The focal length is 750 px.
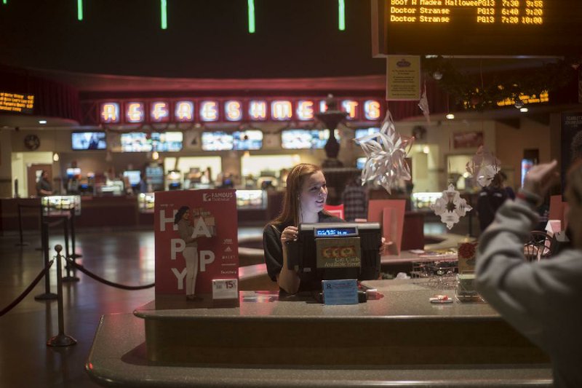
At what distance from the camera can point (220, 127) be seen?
2178cm

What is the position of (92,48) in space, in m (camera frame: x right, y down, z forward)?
(-3.98, -2.91, 15.05)

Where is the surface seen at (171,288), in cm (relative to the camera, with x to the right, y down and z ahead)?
(-66, 52, 416)

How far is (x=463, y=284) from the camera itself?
398 cm

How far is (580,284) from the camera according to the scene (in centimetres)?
178

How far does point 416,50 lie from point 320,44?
1086cm

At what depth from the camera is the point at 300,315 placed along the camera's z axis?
361 centimetres

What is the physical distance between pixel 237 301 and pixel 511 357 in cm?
139

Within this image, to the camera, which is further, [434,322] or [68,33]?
[68,33]

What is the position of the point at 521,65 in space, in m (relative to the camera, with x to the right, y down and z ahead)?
(4.37, -2.45, 14.28)

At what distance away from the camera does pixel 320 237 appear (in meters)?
3.84

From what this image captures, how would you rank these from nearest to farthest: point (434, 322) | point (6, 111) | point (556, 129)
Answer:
point (434, 322), point (6, 111), point (556, 129)

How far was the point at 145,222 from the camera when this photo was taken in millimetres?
20969

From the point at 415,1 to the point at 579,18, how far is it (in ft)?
3.95

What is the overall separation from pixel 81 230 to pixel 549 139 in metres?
12.6

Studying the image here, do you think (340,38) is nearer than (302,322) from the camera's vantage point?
No

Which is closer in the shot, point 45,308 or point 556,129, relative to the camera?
point 45,308

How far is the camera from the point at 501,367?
362 cm

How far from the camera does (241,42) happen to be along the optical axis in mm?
15859

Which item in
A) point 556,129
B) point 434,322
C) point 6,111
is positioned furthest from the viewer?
point 556,129

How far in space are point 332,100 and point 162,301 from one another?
785 cm

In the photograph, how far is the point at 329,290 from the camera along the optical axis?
12.7ft

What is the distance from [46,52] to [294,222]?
37.3ft
